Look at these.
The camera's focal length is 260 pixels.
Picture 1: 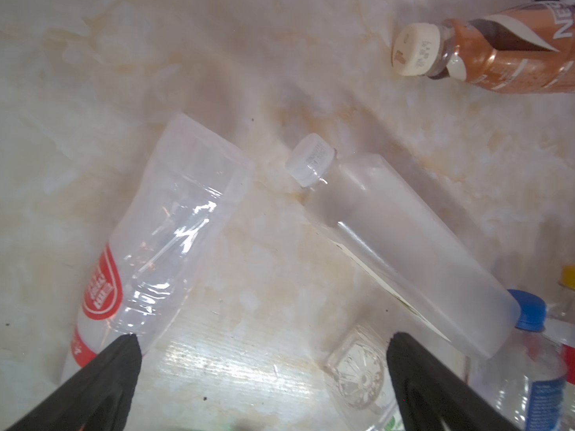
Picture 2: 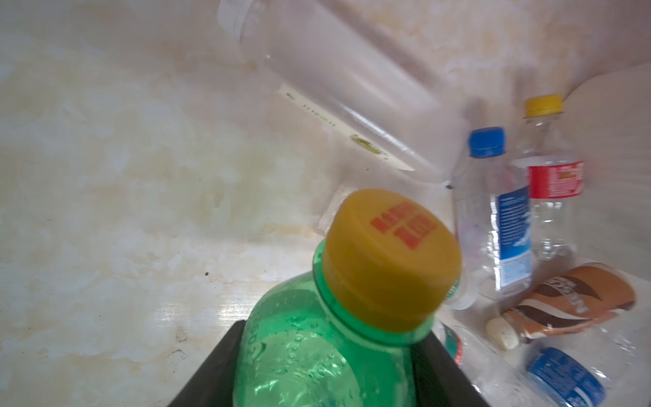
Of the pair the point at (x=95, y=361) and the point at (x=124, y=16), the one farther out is the point at (x=95, y=361).
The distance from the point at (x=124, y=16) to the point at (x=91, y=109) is 6.6 centimeters.
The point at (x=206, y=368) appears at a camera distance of 6.6 centimeters.
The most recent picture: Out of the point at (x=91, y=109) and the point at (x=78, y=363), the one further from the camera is the point at (x=78, y=363).
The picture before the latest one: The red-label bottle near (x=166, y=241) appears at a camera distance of 13.8 centimeters.
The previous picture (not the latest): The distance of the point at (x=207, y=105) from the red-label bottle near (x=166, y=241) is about 9.5 centimeters.
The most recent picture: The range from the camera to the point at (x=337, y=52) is 17.1 centimeters.
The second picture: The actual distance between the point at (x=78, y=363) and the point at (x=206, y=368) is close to 23.2 centimeters.
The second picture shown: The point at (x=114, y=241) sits 19.8 centimeters from the camera.
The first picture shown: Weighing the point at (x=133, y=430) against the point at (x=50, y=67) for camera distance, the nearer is the point at (x=50, y=67).
